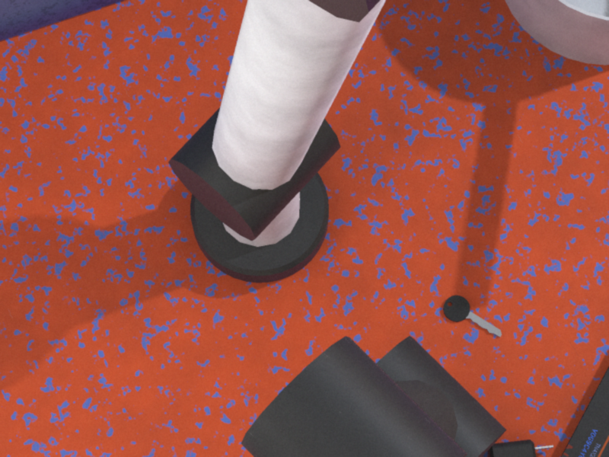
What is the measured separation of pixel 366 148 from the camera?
1619mm

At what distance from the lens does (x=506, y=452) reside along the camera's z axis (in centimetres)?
152.8

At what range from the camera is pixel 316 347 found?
1.573 meters

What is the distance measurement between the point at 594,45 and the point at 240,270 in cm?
37.0

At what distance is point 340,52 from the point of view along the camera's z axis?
98.4cm

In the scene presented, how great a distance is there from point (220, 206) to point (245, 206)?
36 millimetres

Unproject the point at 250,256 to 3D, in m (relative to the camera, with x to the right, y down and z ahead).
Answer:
(-0.046, 0.024, 1.558)

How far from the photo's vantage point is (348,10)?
2.625 ft

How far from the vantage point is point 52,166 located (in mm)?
1615

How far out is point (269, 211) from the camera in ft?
4.558

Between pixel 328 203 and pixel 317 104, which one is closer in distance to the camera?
pixel 317 104

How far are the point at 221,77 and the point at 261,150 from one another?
41.0 centimetres

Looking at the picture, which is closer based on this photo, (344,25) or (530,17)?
(344,25)

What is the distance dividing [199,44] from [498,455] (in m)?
0.460

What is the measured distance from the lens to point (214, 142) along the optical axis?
4.440 feet

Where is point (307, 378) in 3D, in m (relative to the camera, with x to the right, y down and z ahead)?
(0.002, 0.088, 1.053)
